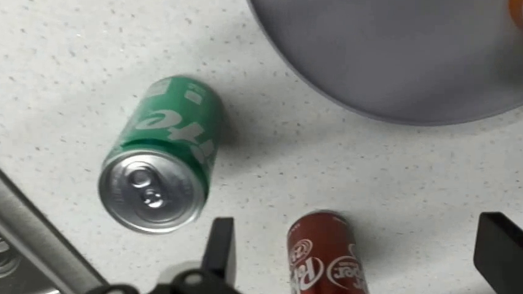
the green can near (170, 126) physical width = 5.2 cm
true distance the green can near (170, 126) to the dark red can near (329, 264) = 15.1 cm
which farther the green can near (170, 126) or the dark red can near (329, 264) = The dark red can
